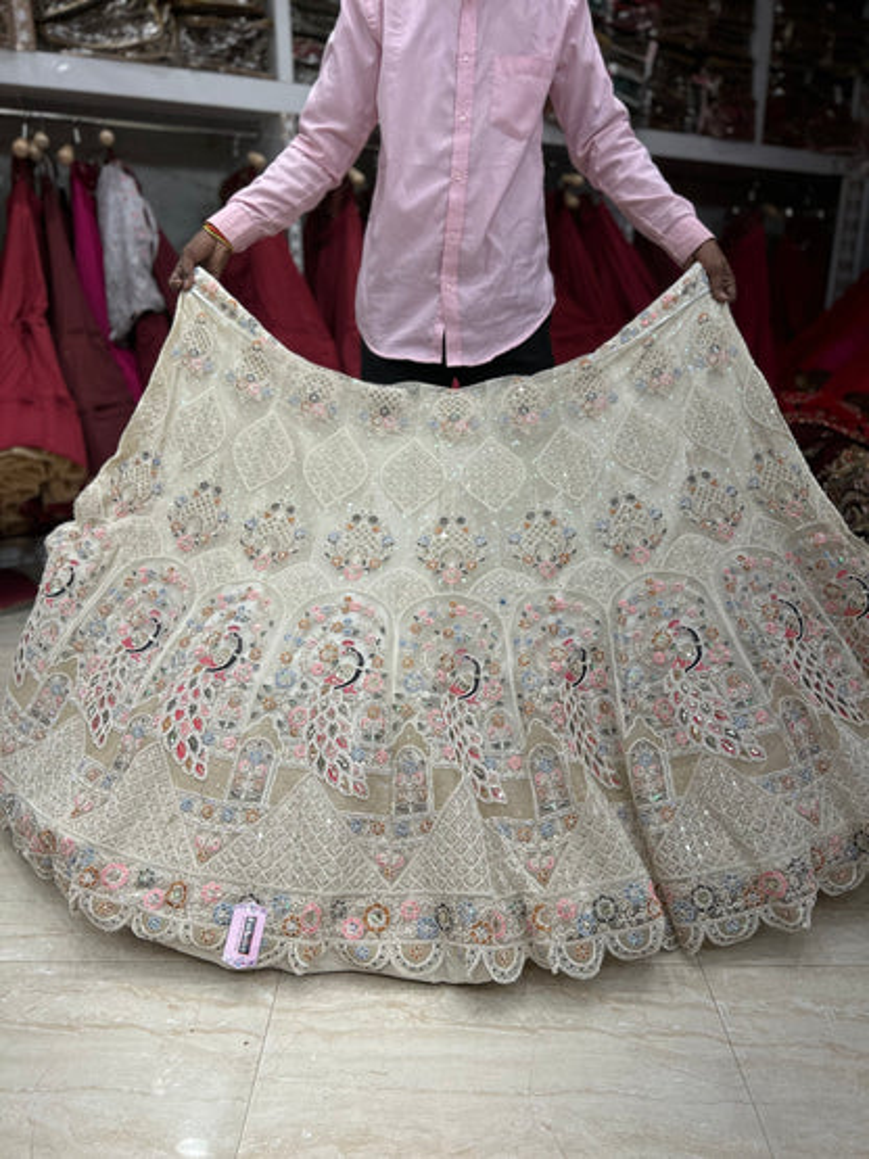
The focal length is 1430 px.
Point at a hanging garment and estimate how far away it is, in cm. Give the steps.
Position in the image: (82, 343)
Opposite edges: (42, 178), (109, 458)
Apparent size = sqrt((109 - 42)**2 + (458 - 178)**2) = 288 px
Actual size ~ 69.5 cm
Depth = focal length * actual size / apparent size = 1430 * 69.5 / 288 = 345.1 cm
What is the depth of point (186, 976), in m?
2.16
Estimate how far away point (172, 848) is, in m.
2.18
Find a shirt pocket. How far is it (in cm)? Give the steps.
Position in the image: (519, 95)
Opposite edges: (510, 134), (527, 57)
Apparent size = sqrt((527 - 510)**2 + (134 - 57)**2) = 79 px
Actual size ~ 13.5 cm
Depth = focal length * actual size / apparent size = 1430 * 13.5 / 79 = 244.4 cm
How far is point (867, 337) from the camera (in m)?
3.56
